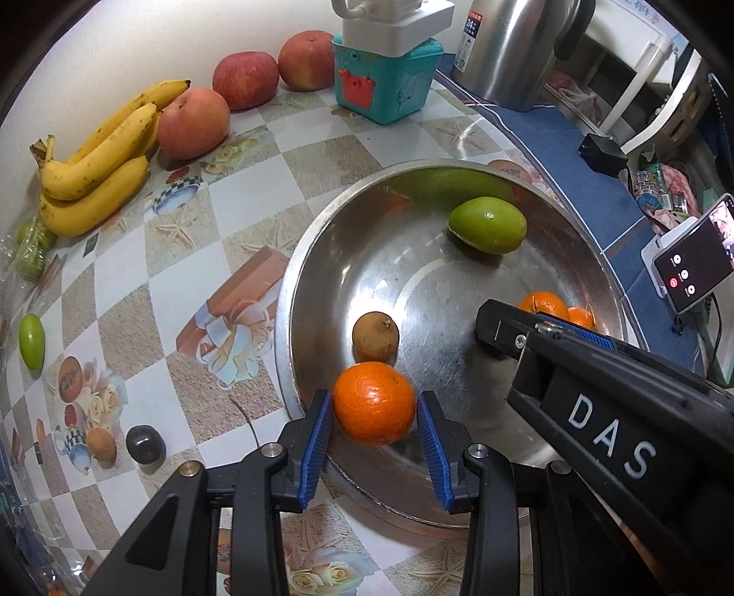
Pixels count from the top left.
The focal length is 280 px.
In top-left-origin pixel coordinates, would checking whether the y of the green fruit at (490, 224) exceeds the y of the orange at (373, 398) return true? Answer: no
Trimming the picture from its right side, which would disappear sooner: the orange at (373, 398) or the tangerine at (579, 315)? Answer: the tangerine
Which of the green fruit at (490, 224) or the orange at (373, 398) has the larger y coordinate if y increases downward in the image? Answer: the orange
Tap the tangerine at (579, 315) on its left side, camera view. Does the tangerine at (579, 315) end up farther or closer, relative to the orange at (373, 398)? Answer: farther
Would pushing the green fruit at (490, 224) to the left, as seen from the camera, move it toward the small brown fruit at (375, 336)? Answer: yes
If you stood where the camera is, facing the same way, which way, right or left, would you turn your head to look straight at the green fruit at (490, 224)? Answer: right
